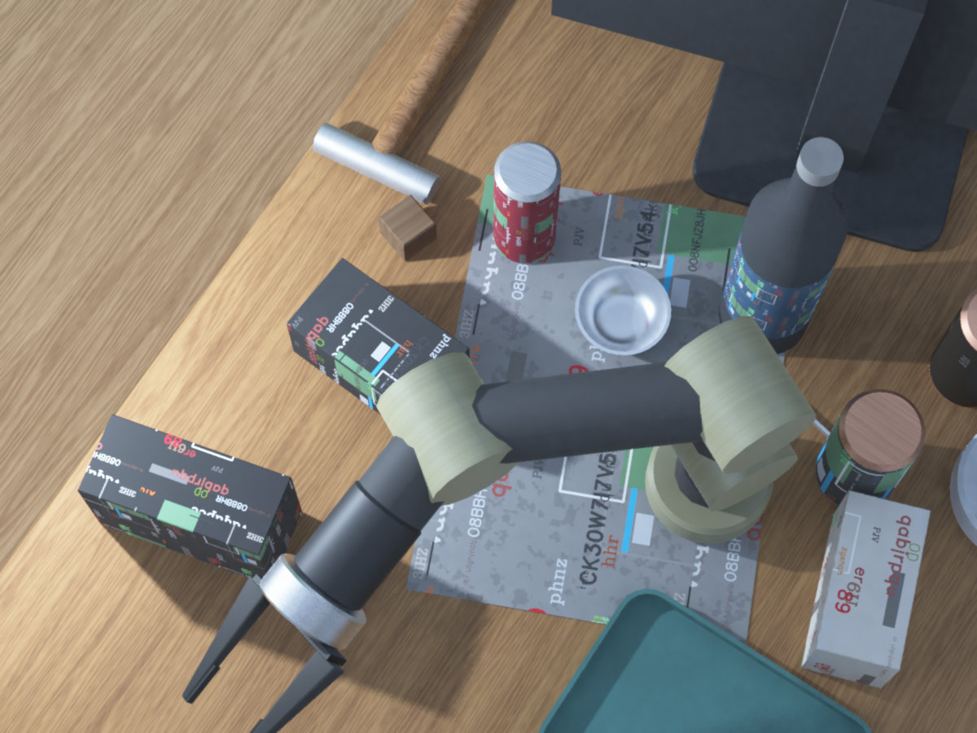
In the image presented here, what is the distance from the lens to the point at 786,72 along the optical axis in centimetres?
162.6

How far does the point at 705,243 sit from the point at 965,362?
250 millimetres

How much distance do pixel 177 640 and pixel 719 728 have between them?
0.433m

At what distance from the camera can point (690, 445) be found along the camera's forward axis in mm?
1463

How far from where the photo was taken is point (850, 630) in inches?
58.75

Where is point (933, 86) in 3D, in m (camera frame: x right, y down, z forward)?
(0.356, -0.224, 1.578)

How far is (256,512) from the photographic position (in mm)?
1497

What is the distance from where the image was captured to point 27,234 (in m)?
2.364

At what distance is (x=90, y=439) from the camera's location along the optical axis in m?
2.277

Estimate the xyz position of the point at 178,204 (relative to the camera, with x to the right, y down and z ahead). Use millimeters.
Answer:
(-373, -195, 2378)

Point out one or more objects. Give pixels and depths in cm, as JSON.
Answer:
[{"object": "can", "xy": [526, 201], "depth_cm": 155.0}]

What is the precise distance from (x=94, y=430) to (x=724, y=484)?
104.4 centimetres

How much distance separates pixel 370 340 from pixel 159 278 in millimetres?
828

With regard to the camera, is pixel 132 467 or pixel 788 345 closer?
pixel 132 467

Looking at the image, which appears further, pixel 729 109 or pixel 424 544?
pixel 729 109

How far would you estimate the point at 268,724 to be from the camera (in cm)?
141.9

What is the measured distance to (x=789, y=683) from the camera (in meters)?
1.550

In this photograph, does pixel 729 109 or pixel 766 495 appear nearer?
pixel 766 495
